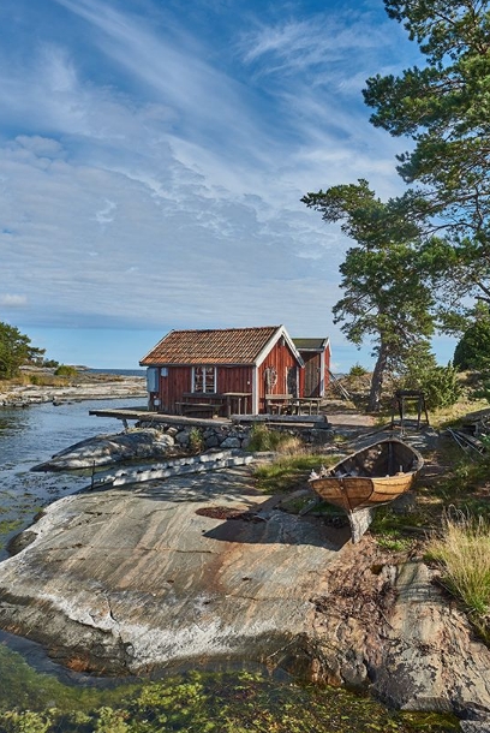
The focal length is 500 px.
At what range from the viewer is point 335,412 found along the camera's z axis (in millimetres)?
28207

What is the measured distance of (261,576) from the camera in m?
8.32

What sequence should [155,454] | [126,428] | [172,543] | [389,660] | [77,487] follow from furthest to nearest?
[126,428]
[155,454]
[77,487]
[172,543]
[389,660]

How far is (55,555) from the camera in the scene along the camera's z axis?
31.6 ft

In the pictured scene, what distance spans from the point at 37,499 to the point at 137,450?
7661mm

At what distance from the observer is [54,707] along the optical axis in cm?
578

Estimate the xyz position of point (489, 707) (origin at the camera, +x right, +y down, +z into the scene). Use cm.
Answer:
(275, 383, 546)

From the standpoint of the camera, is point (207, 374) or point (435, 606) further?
point (207, 374)

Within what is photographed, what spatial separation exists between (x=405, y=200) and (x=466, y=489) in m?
7.40

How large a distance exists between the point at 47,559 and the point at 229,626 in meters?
4.26

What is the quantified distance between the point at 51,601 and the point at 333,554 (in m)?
4.87

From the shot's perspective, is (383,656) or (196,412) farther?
(196,412)

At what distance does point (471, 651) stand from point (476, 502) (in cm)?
441

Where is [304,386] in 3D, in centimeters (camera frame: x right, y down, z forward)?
(413, 141, 3448)

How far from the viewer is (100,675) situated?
21.0 ft

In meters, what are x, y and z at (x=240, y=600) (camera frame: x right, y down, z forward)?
(-0.06, 3.67, 7.73)

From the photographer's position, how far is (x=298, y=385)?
29.4m

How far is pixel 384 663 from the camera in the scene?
6265mm

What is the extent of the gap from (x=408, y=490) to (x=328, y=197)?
712 inches

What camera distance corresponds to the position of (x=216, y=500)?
12308 mm

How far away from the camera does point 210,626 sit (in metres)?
7.24

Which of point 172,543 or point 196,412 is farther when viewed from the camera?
point 196,412

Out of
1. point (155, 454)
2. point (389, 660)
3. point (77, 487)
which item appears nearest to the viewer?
point (389, 660)
